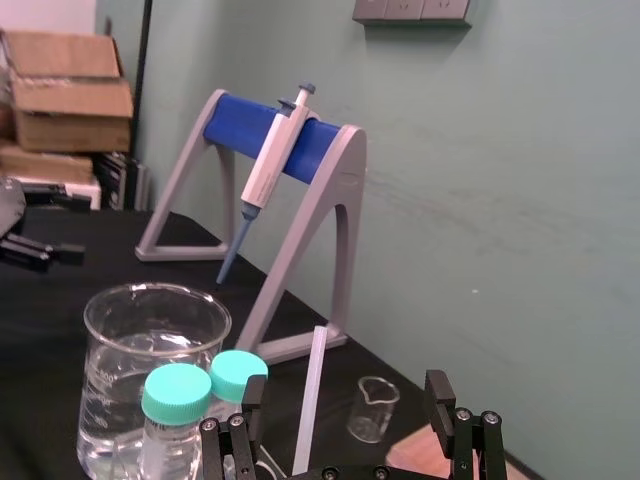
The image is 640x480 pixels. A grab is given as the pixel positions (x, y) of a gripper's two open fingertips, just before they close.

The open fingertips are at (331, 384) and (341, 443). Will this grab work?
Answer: No

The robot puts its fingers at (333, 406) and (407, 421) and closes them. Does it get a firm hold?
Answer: Yes

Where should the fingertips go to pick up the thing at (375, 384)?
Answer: [[341, 400], [399, 427]]

